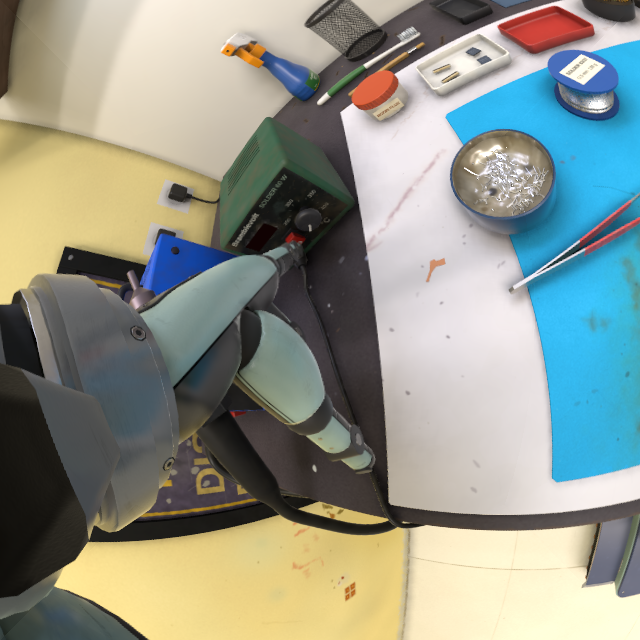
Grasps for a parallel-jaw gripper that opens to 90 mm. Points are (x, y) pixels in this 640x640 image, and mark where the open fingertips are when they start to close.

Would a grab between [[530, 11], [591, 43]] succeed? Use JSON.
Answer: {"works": true}

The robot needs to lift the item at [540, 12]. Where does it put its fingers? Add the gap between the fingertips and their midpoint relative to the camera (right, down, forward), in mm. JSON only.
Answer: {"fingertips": [[563, 25], [593, 17]], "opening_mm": 43, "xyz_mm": [230, -265, 44]}

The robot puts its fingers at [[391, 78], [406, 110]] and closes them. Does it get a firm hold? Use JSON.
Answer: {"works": true}

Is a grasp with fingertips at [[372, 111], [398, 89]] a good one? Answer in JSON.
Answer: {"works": false, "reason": "too_narrow"}

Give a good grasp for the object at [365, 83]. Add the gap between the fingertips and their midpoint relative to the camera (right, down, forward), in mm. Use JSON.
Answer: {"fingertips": [[360, 121], [412, 79]], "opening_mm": 74, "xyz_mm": [66, -222, 207]}

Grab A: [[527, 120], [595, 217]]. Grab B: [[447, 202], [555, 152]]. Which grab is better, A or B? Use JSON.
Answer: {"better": "B", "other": "slips"}

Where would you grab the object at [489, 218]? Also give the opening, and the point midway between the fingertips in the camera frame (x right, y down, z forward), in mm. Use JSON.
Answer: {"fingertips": [[448, 209], [568, 170]], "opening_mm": 88, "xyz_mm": [115, -80, 125]}

